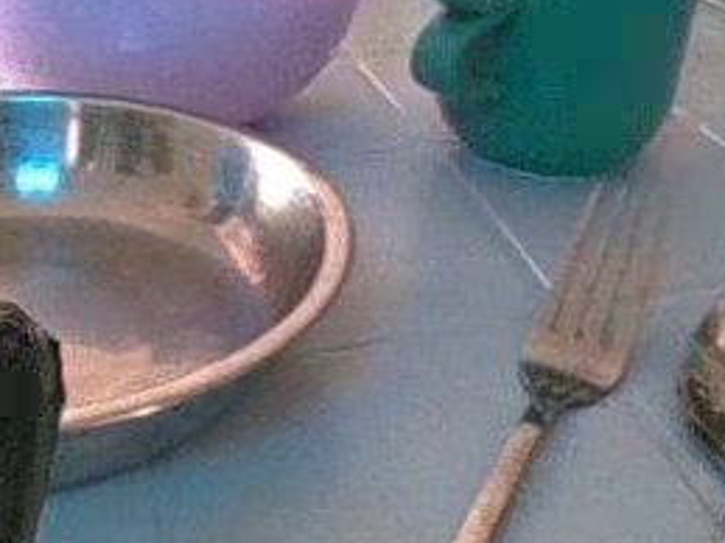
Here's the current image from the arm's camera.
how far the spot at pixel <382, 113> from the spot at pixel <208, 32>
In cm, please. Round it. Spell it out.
ten centimetres
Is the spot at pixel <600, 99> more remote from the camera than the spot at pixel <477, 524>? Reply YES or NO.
YES
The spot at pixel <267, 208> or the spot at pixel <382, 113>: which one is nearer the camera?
the spot at pixel <267, 208>
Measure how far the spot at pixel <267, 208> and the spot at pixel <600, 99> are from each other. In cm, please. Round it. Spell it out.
eleven centimetres
